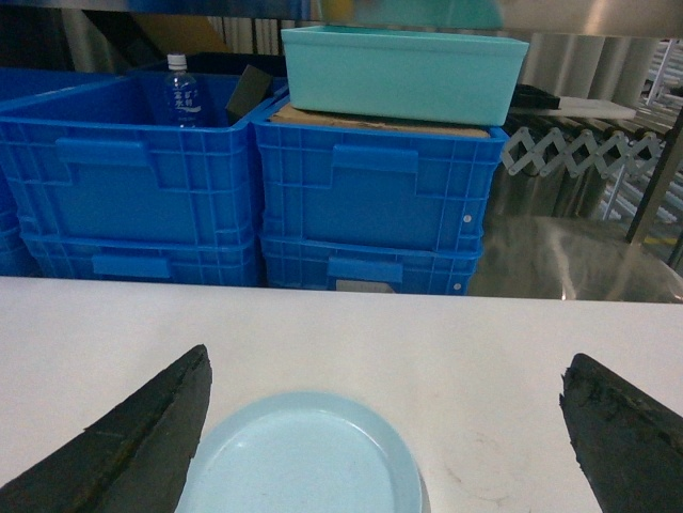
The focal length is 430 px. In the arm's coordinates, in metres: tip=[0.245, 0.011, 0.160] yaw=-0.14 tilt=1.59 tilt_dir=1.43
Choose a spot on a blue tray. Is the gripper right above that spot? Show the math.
Blue tray: pixel (301, 463)
Where the gripper would land: below the image
Offset right in the image ~ -0.042 m
Offset up in the image ~ 0.154 m
Image right, in the arm's axes = (cos(yaw), sin(yaw)) = (cos(-0.14), sin(-0.14)) = (0.990, -0.140)
Image up, in the arm's axes = (-sin(yaw), cos(yaw)) = (0.140, 0.990)
Move = offset right * image right + offset up * image up = -0.042 * (0.990, -0.140) + 0.154 * (0.140, 0.990) = (-0.020, 0.158) m
Goal = tip + move = (0.245, 0.011) + (-0.020, 0.158) = (0.225, 0.169) m
Length of the move = sqrt((-0.020)**2 + 0.158**2) = 0.159 m
Lined up (within 0.02 m)? 0.159 >= 0.02, so no
